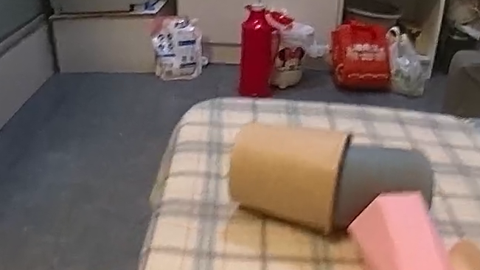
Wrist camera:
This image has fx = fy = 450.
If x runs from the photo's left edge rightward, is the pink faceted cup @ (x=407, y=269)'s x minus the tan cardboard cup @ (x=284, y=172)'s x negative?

no

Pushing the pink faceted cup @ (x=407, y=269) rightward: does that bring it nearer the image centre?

no

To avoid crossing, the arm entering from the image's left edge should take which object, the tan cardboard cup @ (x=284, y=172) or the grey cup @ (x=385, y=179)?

the tan cardboard cup

